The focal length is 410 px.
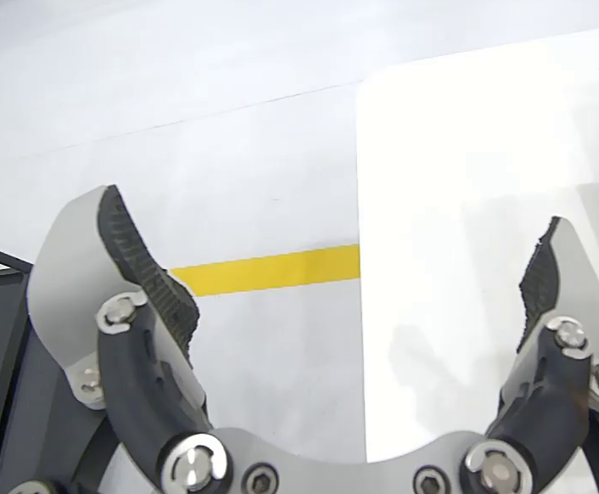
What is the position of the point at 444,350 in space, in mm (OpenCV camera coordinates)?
(119, 85, 334)

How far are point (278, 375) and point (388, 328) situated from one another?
0.753 m

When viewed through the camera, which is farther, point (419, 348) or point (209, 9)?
point (209, 9)

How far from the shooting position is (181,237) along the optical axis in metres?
1.307

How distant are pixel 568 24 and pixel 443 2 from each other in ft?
1.391

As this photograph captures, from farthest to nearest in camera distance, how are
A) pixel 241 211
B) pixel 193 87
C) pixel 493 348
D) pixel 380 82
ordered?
pixel 193 87 → pixel 241 211 → pixel 380 82 → pixel 493 348

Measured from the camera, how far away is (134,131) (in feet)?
5.096

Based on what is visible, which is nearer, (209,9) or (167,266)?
(167,266)

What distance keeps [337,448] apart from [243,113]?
3.497 feet

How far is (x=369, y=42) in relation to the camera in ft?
4.432

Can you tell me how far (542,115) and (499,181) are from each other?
0.090 m

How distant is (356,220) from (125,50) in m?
1.376

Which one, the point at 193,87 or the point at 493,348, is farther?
the point at 193,87

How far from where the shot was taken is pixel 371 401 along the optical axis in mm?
337

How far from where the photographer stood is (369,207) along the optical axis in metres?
0.405

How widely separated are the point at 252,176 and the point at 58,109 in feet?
3.482

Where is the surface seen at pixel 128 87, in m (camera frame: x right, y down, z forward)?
(-0.705, -0.655, 1.666)

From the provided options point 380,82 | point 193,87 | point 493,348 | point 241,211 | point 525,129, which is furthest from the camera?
point 193,87

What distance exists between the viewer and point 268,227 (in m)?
1.217

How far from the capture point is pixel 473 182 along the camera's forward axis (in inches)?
14.95

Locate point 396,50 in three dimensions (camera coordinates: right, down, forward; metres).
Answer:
(0.330, -0.671, 1.304)

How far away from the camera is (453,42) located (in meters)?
1.242

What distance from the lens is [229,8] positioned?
5.461 feet
